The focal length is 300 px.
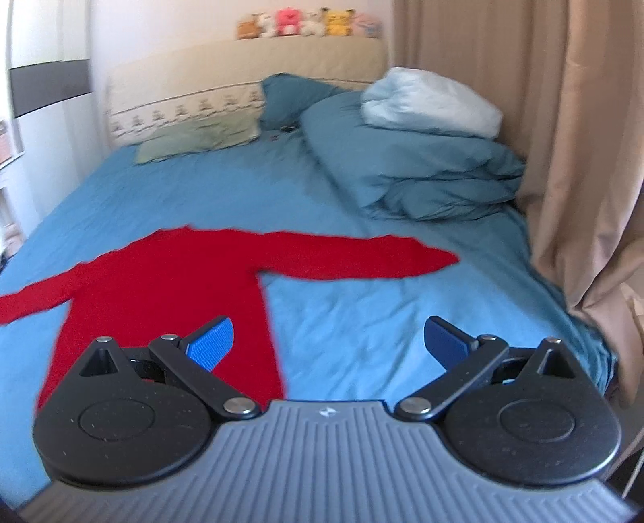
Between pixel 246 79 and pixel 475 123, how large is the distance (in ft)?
4.417

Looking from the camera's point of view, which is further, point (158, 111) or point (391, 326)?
point (158, 111)

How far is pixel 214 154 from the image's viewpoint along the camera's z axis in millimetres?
1273

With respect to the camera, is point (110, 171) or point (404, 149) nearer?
point (404, 149)

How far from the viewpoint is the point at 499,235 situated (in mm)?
675

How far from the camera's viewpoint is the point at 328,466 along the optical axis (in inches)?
1.71

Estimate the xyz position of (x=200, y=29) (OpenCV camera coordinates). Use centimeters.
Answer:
(-78.2, -139.6, 131.2)

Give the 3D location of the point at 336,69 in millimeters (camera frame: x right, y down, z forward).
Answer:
(48, -1113, 1520)

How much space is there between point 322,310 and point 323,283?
67 mm

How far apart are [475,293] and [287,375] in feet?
1.197

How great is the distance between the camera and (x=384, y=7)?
1.324 metres

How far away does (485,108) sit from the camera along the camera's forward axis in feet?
2.146

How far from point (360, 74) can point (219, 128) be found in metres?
0.882

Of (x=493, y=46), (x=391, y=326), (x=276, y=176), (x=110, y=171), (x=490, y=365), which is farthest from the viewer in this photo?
(x=110, y=171)

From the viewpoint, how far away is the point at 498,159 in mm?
659

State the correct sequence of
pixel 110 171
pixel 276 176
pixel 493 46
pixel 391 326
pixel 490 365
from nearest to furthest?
pixel 490 365 → pixel 391 326 → pixel 493 46 → pixel 276 176 → pixel 110 171

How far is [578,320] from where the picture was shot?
43.9cm

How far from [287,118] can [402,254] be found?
1177 mm

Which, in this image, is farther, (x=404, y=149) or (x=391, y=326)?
(x=404, y=149)

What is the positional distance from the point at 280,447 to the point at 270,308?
1.488ft

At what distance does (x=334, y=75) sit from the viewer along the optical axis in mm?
1533

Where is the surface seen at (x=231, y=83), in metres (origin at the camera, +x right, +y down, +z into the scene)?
(-0.554, -0.996, 1.440)

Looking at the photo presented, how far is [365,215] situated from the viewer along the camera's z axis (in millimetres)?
725
